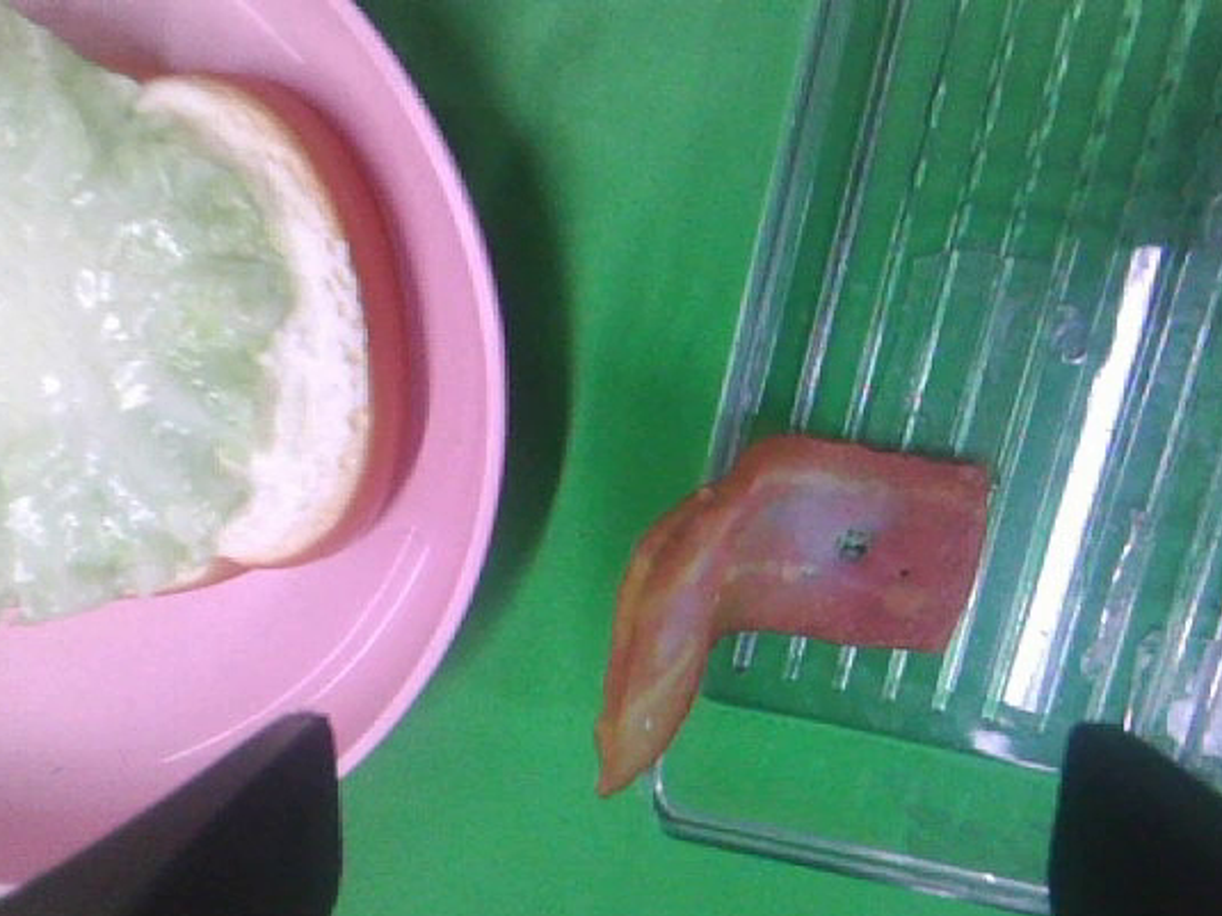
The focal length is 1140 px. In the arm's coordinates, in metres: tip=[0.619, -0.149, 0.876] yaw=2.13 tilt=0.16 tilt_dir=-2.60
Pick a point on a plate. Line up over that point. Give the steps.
Plate: at (101, 706)
Going straight down, the gripper lands at: (695, 632)
Offset right in the image ≈ -0.125 m
Offset up in the image ≈ -0.038 m
Image right, in the arm's axes = (cos(yaw), sin(yaw)) = (cos(2.13), sin(2.13)) = (-0.531, 0.848)
Image up, in the arm's axes = (-sin(yaw), cos(yaw)) = (-0.848, -0.531)
Move = offset right × image right + offset up × image up = -0.125 × (-0.531, 0.848) + (-0.038) × (-0.848, -0.531) = (0.099, -0.086) m
New position = tip + move = (0.619, -0.149) + (0.099, -0.086) = (0.718, -0.235) m
Distance to move = √(0.099² + (-0.086)²) = 0.131 m
Lined up to begin with (within 0.02 m)? 0.131 ≥ 0.02, so no
